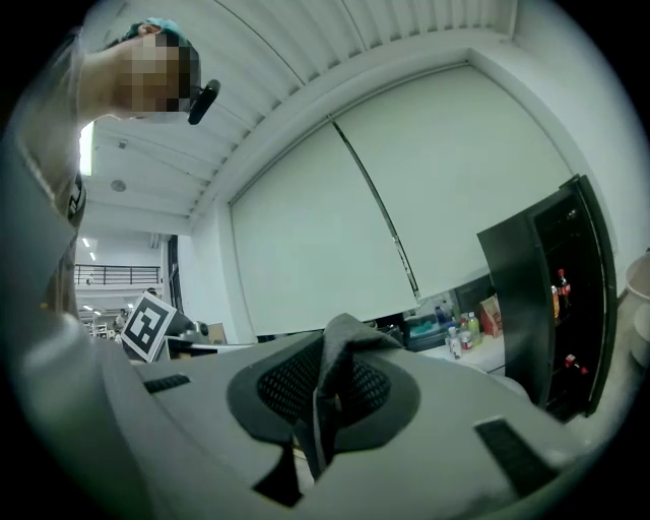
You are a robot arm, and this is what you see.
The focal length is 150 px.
The surface at column 247, row 328 to the surface at column 416, row 317, how far?
A) 1.82 m
B) 0.96 m
A) 1.82 m
Distance of the surface at column 416, row 317 from the lens?
A) 0.82 m
B) 1.32 m
C) 3.38 m
D) 2.11 m
B) 1.32 m
how far is the surface at column 224, row 153 from the surface at column 299, row 166 in real life
A) 1.63 m
B) 2.52 m
C) 3.89 m
D) 1.06 m
D) 1.06 m
Estimate the distance that separates the surface at column 300, row 156 and the surface at column 237, row 281.
A) 0.90 m
B) 1.54 m
B) 1.54 m
please estimate depth for the surface at column 247, row 328
A) 0.39 m
B) 1.56 m
C) 0.20 m
D) 0.78 m
B) 1.56 m
